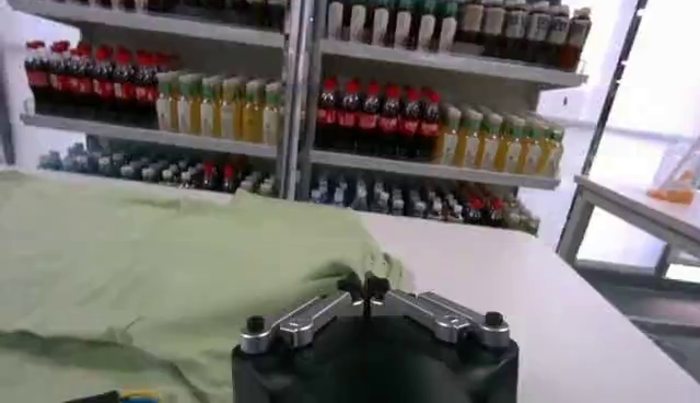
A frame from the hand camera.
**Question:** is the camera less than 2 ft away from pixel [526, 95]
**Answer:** no

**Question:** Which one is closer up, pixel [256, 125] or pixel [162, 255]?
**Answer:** pixel [162, 255]

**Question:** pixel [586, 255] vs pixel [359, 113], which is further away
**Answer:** pixel [586, 255]

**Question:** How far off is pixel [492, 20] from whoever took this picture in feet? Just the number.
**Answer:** 3.8

